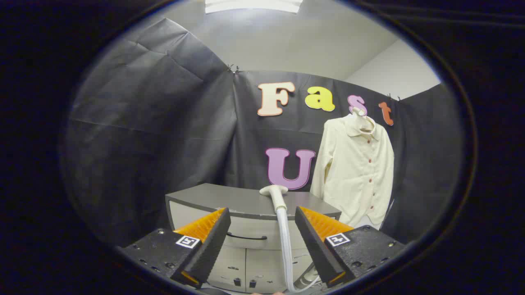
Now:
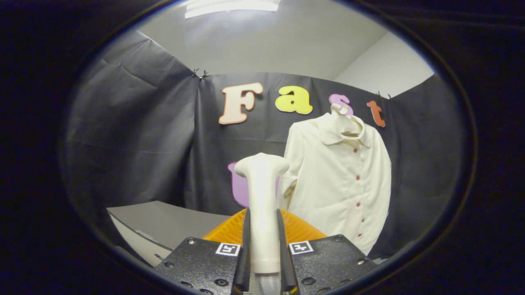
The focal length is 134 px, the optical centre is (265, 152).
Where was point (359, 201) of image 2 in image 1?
[371, 178]
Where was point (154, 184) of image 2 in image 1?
[203, 167]
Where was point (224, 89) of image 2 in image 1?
[259, 85]
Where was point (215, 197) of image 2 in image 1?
[252, 179]
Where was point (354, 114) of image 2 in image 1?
[368, 114]
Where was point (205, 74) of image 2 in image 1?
[238, 70]
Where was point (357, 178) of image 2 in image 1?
[369, 161]
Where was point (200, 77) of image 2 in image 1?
[233, 72]
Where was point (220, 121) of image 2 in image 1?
[259, 113]
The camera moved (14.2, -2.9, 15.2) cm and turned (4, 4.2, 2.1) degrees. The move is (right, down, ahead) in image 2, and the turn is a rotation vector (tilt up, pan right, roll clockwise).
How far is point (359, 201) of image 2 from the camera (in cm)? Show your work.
In image 1: (371, 178)
Lens distortion: too large to triangulate
Estimated depth: about 31.9 cm
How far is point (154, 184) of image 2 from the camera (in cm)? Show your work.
In image 1: (203, 167)
Lens distortion: too large to triangulate
Estimated depth: about 42.6 cm
